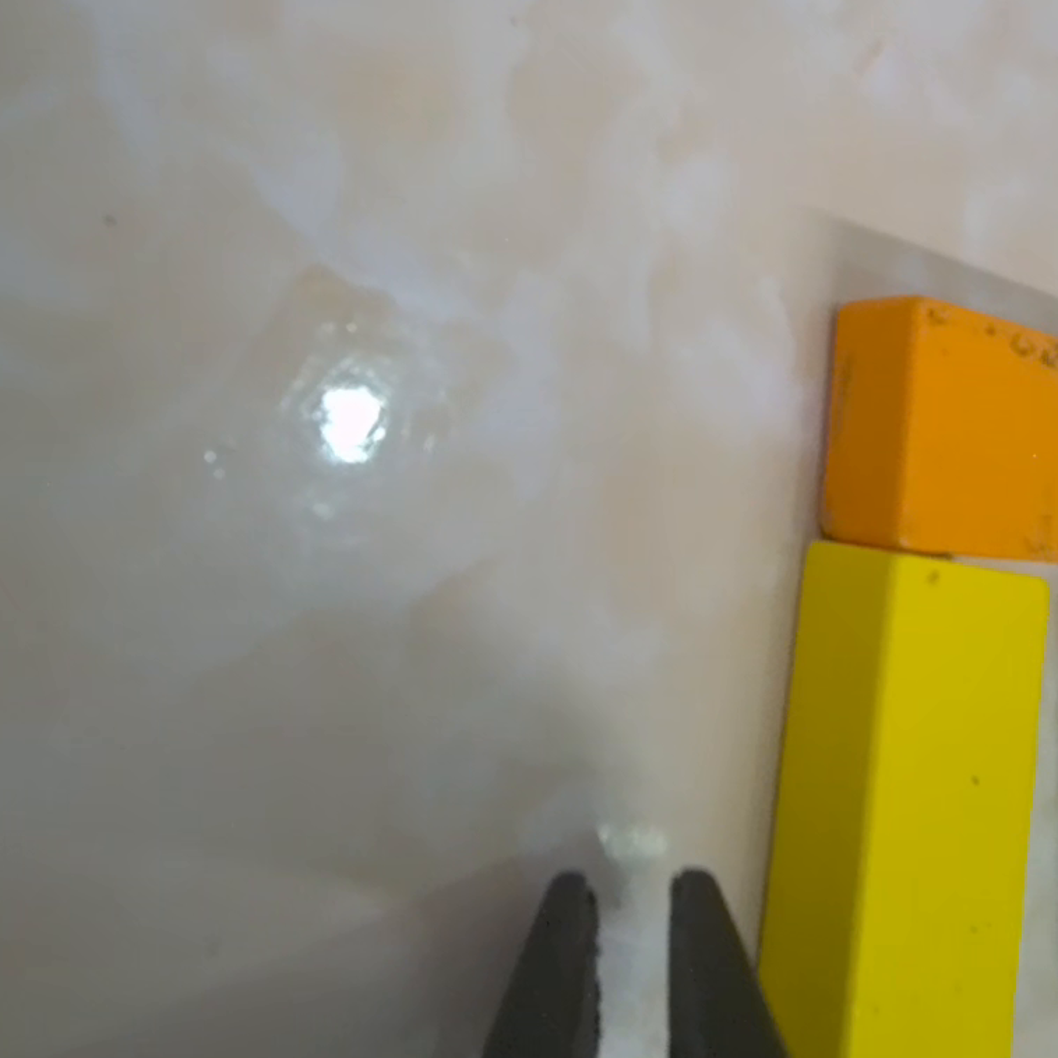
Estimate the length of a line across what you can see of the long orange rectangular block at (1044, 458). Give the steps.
True span ≈ 2.7 cm
Edges: (1035, 559), (1055, 338)
Span in pixels = √((1055 − 1035)² + (559 − 338)²) = 222 px
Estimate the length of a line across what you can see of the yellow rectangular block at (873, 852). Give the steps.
True span ≈ 3.2 cm
Edges: (772, 843), (1025, 867)
Span in pixels = √((1025 − 772)² + (867 − 843)²) = 254 px
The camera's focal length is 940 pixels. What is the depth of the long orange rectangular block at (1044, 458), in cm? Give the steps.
Distance = focal length × true span ÷ span in pixels = 940 × 2.7 ÷ 222 = 11.4 cm
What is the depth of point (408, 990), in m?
0.089
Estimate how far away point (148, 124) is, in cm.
7.8
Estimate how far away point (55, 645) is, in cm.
7.4
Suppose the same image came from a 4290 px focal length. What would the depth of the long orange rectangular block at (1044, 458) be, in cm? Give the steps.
Distance = focal length × true span ÷ span in pixels = 4290 × 2.7 ÷ 222 = 52.2 cm
